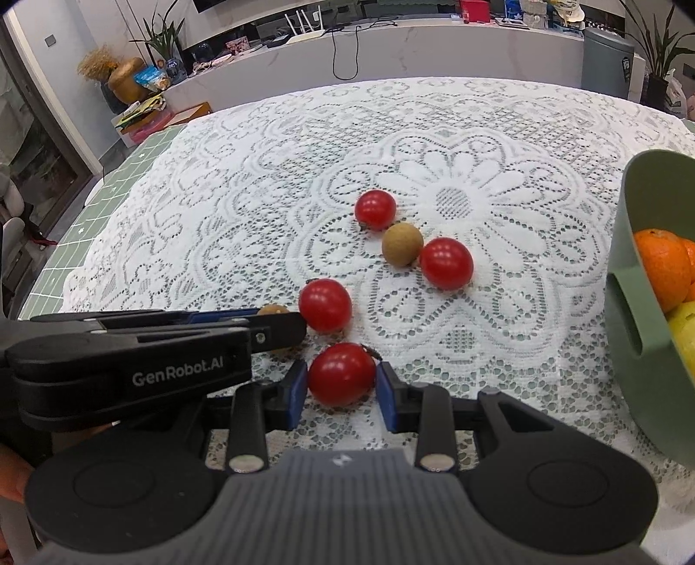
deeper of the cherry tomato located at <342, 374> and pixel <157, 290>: Pixel <157, 290>.
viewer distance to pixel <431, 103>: 337 millimeters.
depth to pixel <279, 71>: 1412 millimeters.
